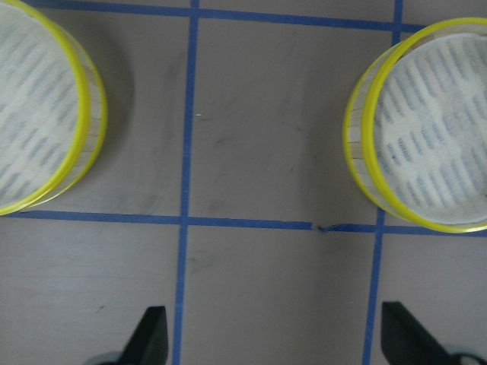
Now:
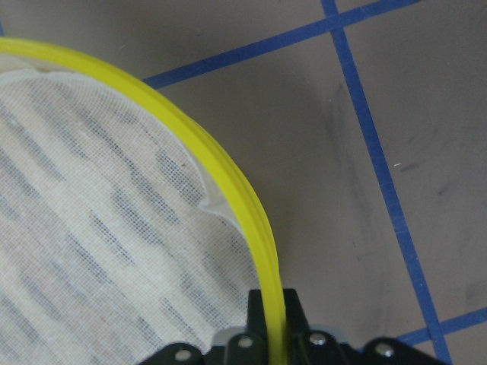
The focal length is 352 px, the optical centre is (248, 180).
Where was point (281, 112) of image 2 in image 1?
[140, 55]
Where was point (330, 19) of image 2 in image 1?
[192, 9]
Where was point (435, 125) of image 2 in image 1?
[230, 100]
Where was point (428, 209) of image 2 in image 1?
[206, 148]
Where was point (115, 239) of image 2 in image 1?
out of view
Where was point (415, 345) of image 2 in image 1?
[169, 224]
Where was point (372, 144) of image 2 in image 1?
[188, 96]
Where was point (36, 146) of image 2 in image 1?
out of view
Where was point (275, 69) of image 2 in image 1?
[146, 27]
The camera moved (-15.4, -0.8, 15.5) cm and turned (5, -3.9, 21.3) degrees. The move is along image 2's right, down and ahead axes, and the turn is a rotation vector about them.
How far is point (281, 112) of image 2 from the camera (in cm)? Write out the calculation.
In image 1: (140, 55)
Lens distortion: small
Without the rotation = (140, 55) rotated by (-5, 3.9, -21.3) degrees = (137, 131)
Parallax in x = 137 - 281 = -144 px
Pixels from centre = 137 - 248 = -111 px
Depth = (focal length * move right - pixels from centre * move ahead) / parallax = (352 * (-15.4) - (-111) * 15.5) / (-144) = (-5420.8 - (-1720.5)) / (-144) = -3700.3 / (-144) = 25.7 cm
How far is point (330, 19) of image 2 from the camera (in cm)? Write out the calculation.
In image 1: (192, 9)
Lens distortion: small
Without the rotation = (192, 9) rotated by (-5, 3.9, -21.3) degrees = (167, 73)
Parallax in x = 167 - 330 = -163 px
Pixels from centre = 167 - 248 = -81 px
Depth = (focal length * move right - pixels from centre * move ahead) / parallax = (352 * (-15.4) - (-81) * 15.5) / (-163) = (-5420.8 - (-1255.5)) / (-163) = -4165.3 / (-163) = 25.6 cm
